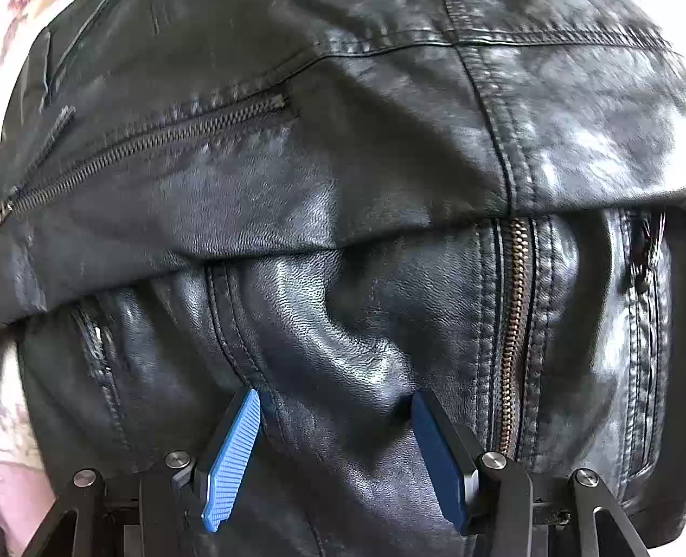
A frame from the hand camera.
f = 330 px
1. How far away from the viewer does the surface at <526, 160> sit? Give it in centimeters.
About 8.6 cm.
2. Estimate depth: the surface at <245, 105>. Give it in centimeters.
About 9.1 cm.
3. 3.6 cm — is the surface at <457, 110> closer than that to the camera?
No.
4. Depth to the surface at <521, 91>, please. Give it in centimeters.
About 8.4 cm.
